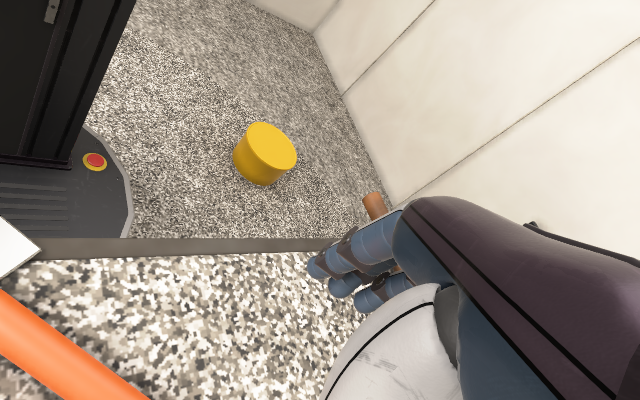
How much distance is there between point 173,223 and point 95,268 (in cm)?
102.1

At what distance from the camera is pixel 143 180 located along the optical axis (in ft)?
3.971

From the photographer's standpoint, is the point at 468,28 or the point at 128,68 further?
the point at 468,28

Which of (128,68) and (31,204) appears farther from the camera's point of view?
(128,68)

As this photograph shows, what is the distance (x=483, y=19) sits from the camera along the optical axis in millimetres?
1831

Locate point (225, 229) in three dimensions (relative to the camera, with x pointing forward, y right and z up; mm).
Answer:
(1312, -313, -98)

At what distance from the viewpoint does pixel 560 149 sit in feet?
5.147

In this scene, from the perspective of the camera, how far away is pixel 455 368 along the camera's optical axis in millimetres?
69

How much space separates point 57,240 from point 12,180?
2.196 ft

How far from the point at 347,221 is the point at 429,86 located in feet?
2.731

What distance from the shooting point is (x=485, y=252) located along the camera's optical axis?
0.074m

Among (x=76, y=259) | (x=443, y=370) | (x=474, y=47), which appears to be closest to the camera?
(x=443, y=370)

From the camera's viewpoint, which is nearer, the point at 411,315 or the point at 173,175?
the point at 411,315

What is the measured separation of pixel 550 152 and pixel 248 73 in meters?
1.376

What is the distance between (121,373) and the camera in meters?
0.206

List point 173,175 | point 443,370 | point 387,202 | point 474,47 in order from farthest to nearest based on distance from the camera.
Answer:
point 387,202
point 474,47
point 173,175
point 443,370

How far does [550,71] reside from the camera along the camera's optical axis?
1.614 meters

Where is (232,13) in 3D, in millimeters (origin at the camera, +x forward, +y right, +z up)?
(2124, -469, 1001)

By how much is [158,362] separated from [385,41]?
7.495ft

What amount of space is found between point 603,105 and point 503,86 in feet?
1.294

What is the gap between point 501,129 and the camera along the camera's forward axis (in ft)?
5.703

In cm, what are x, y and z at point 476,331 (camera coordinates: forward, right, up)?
(6.3, 2.5, -2.1)

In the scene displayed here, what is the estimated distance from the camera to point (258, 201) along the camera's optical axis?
148.2 centimetres
